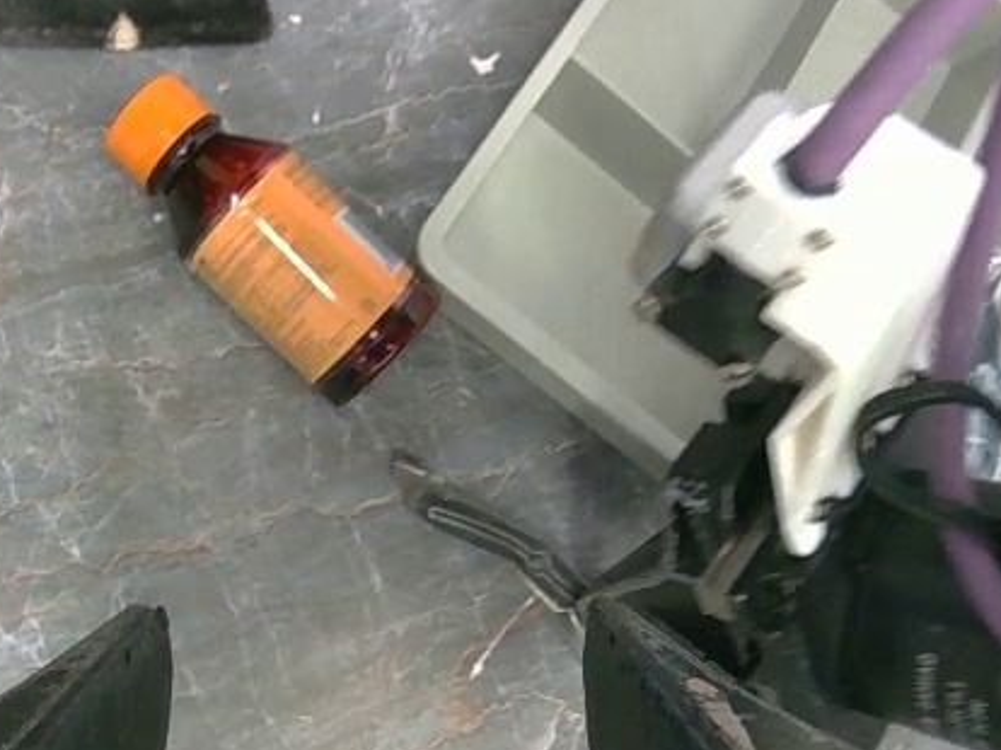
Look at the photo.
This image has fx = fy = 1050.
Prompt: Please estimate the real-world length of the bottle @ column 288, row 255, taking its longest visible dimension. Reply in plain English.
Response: The object referred to as the bottle @ column 288, row 255 is roughly 9.8 centimeters long.

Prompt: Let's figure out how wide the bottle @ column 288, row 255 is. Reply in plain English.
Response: The true width of the bottle @ column 288, row 255 is 4.1 centimeters.

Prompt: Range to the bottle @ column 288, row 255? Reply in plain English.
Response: Along the camera's viewing axis, the bottle @ column 288, row 255 is 27.9 centimeters out.

